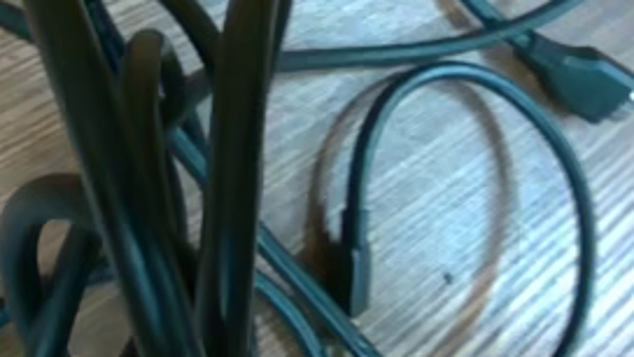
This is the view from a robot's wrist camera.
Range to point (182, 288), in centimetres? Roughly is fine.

7

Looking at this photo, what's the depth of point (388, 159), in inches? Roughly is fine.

9

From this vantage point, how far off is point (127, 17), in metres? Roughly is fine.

0.18

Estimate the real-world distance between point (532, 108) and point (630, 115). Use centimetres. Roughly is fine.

6

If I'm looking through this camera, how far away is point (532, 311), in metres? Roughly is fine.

0.26

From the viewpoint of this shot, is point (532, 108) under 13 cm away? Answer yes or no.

no

